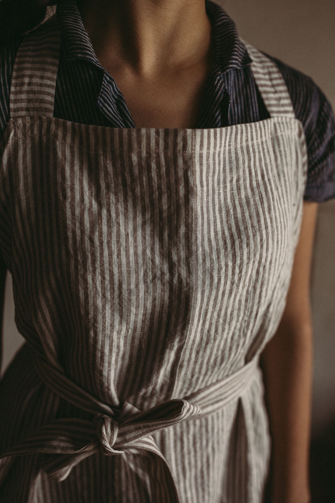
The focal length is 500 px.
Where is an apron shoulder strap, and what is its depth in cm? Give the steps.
Position in the image: (35, 72)
Endpoints: (25, 115), (53, 14)
Size in pixels = sqrt((53 - 25)^2 + (115 - 14)^2) = 105 px
Physical size ≈ 10.5 cm
Depth = focal length * physical size / size in pixels = 500 * 10.5 / 105 = 50.0 cm
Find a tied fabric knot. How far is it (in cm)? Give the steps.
Position in the image: (111, 434)
Endpoints: (40, 458), (200, 408)
Size in pixels = sqrt((200 - 40)^2 + (458 - 408)^2) = 168 px
Physical size ≈ 17.8 cm
Depth = focal length * physical size / size in pixels = 500 * 17.8 / 168 = 53.0 cm
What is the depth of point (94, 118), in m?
0.511
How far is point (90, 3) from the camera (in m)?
0.561
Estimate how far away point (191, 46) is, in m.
0.574
